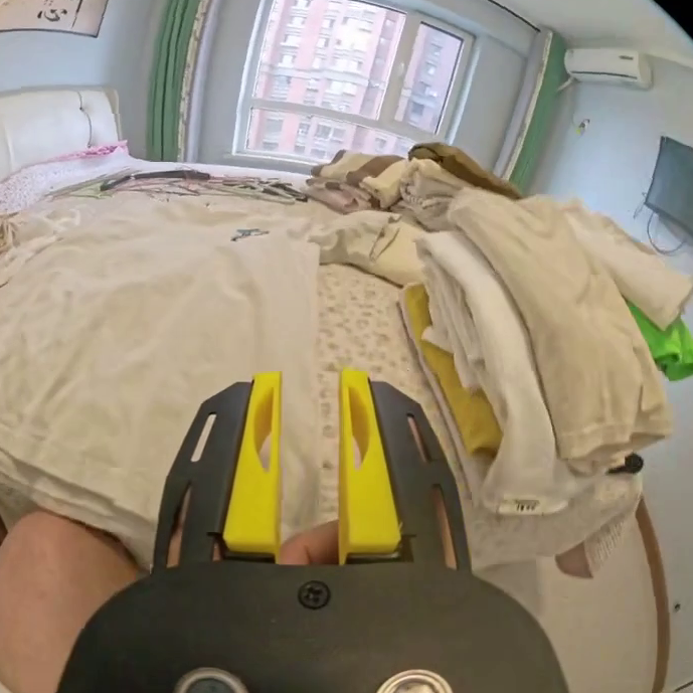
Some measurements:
Of the point at <382, 173> and the point at <357, 290>, the one in front from the camera's view is the point at <357, 290>.
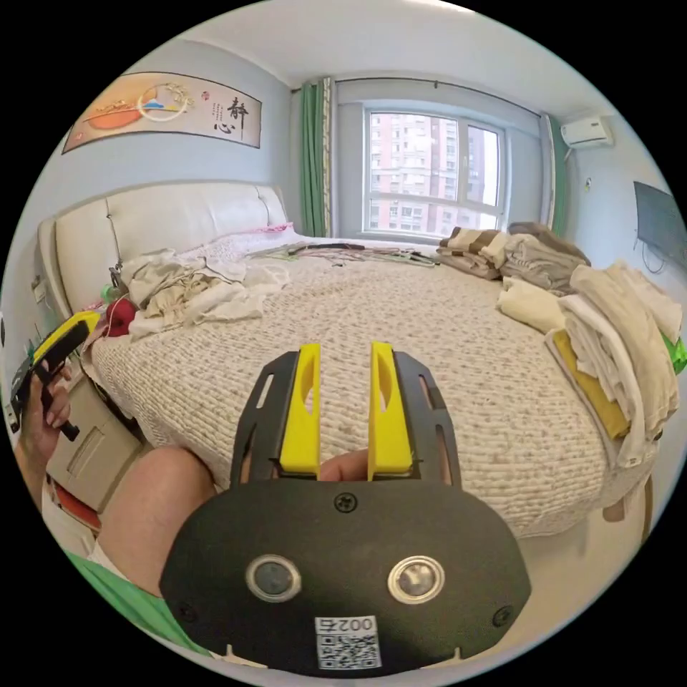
Of the point at <375, 222> and the point at <301, 242>, the one in front from the camera's view is the point at <301, 242>.
